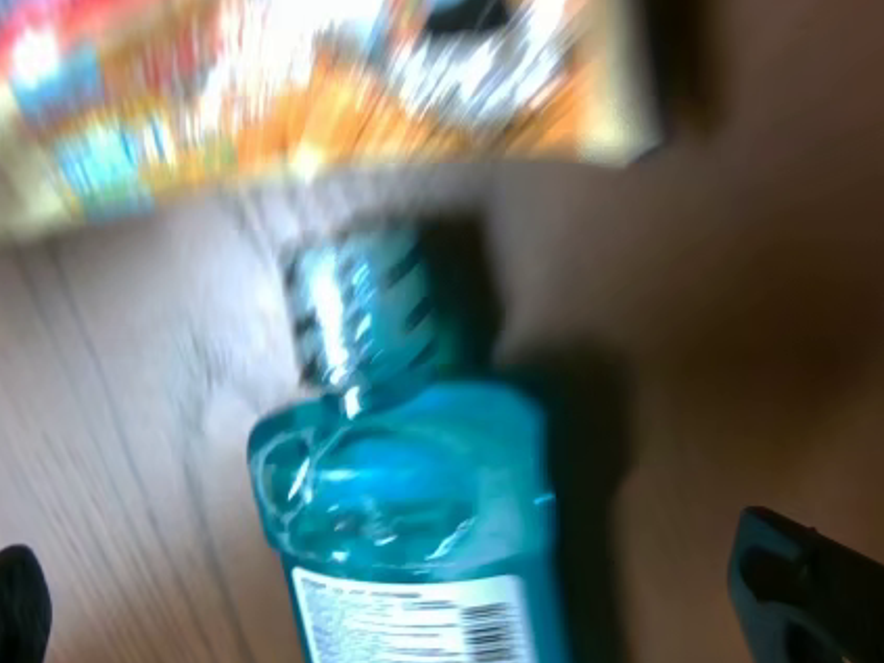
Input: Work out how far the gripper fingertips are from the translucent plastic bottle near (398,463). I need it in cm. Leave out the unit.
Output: 5.2
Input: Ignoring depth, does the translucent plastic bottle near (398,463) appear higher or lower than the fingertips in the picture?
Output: higher
